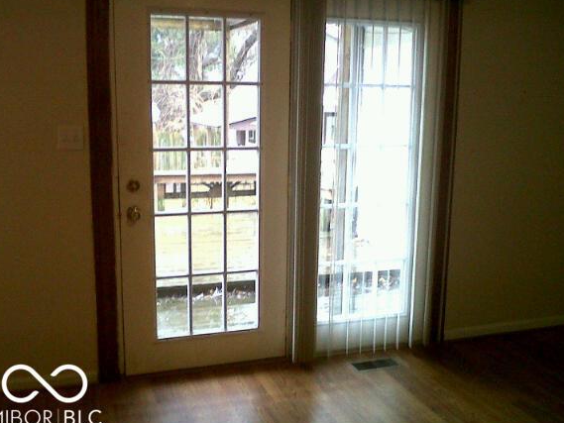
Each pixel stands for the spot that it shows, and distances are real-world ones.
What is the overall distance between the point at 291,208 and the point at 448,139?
3.35 ft

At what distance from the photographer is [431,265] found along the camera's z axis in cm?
351

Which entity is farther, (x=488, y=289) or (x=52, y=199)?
(x=488, y=289)

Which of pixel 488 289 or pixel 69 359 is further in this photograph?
pixel 488 289

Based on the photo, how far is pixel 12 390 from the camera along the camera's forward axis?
285cm

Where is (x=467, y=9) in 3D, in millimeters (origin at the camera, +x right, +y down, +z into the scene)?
(1045, -1140, 3368)

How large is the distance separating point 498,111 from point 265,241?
162cm

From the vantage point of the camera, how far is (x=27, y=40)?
8.73ft

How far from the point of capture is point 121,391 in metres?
2.91

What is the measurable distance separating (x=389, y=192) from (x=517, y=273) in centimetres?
113

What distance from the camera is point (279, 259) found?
3.23m

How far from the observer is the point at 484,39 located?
3.45 m

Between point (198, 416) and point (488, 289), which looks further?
point (488, 289)

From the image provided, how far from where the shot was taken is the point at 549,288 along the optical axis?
12.9 ft

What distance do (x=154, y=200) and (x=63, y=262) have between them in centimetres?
52

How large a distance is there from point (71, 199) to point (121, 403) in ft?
3.27

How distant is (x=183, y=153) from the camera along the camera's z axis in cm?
296

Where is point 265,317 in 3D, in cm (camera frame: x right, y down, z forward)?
(-9, 58, 326)

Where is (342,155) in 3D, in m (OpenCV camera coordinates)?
(0.32, -0.30, 3.20)

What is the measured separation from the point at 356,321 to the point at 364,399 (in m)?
0.59

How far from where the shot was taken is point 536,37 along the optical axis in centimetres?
359
